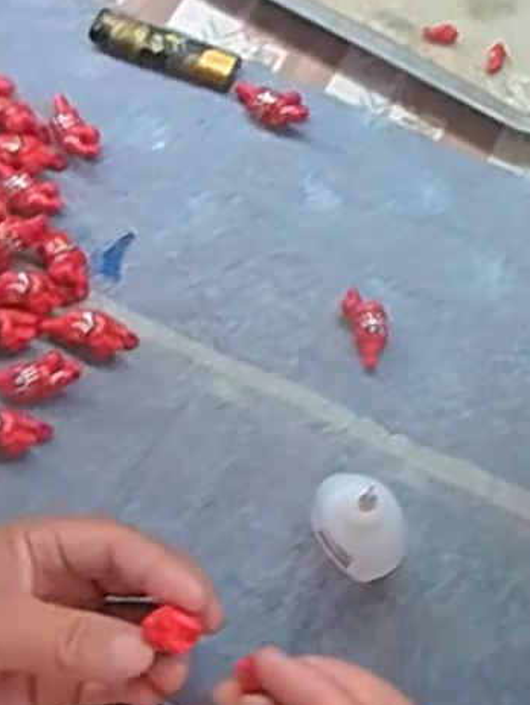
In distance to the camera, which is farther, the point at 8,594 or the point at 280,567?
the point at 280,567

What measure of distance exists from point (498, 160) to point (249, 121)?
13.4cm

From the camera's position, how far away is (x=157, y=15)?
0.511 metres

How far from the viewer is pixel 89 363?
440 mm

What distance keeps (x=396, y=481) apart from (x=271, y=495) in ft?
0.189

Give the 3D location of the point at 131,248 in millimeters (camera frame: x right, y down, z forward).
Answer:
(-65, -52, 460)

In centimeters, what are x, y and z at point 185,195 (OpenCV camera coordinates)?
(-4.0, -8.0, 46.9)

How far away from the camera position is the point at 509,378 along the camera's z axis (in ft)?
1.417

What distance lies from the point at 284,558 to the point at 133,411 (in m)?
0.098

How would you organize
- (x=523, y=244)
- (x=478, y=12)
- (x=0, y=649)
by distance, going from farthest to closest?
(x=478, y=12) → (x=523, y=244) → (x=0, y=649)

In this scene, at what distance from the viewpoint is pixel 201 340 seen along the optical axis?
445 millimetres

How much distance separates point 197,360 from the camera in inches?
17.38

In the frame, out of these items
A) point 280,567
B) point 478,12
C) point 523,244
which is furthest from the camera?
point 478,12

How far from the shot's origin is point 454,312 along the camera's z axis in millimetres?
444

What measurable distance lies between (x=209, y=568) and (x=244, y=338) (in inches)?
4.28

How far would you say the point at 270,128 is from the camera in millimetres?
478

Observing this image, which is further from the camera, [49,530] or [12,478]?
[12,478]

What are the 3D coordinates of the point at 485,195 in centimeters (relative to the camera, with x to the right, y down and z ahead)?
(11.5, -8.2, 46.6)

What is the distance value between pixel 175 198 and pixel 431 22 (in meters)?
0.178

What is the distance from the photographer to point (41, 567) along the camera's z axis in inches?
13.91

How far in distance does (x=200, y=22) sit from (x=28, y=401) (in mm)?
231

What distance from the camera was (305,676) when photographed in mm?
295

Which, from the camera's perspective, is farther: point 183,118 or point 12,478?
point 183,118
